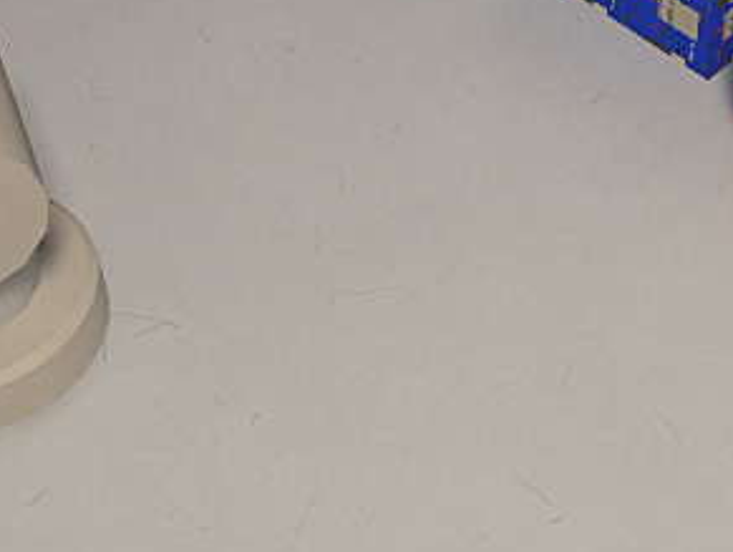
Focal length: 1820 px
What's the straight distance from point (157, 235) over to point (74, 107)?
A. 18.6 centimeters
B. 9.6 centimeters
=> B. 9.6 centimeters
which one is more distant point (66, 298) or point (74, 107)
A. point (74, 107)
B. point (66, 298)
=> A. point (74, 107)
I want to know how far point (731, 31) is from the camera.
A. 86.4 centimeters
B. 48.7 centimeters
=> A. 86.4 centimeters
